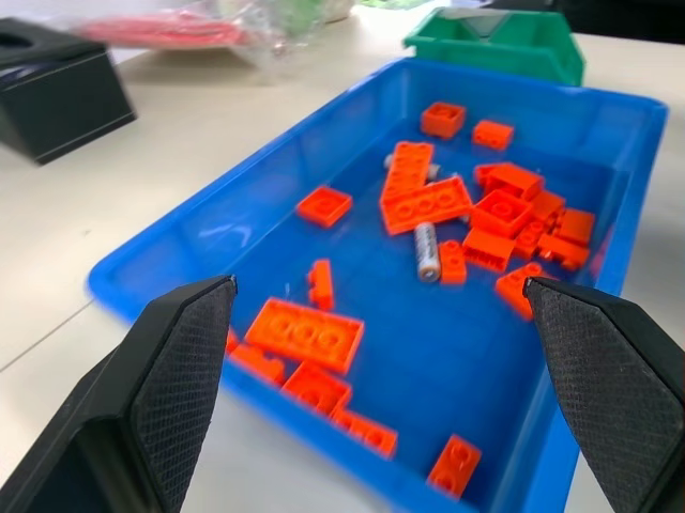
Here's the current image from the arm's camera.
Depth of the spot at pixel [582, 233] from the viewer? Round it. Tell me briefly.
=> About 27 cm.
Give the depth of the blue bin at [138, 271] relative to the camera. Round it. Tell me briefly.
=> The blue bin at [138, 271] sits about 23 cm away.
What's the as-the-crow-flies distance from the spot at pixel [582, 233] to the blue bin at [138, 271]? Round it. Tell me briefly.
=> It comes to 27 cm.
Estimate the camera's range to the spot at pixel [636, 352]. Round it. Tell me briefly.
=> Its depth is about 6 cm.
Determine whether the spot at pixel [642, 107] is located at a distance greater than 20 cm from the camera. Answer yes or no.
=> yes
